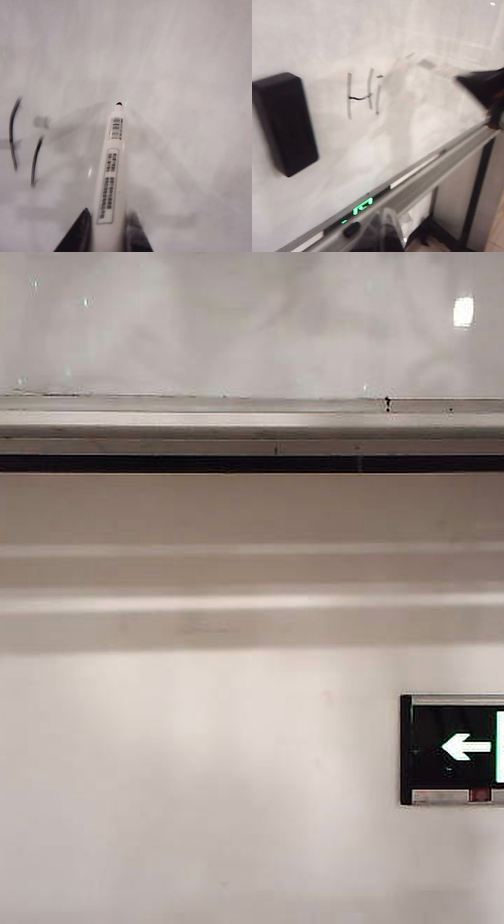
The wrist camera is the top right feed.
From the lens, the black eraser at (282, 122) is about 11 inches away.
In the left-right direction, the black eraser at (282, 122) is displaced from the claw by 5 inches left.
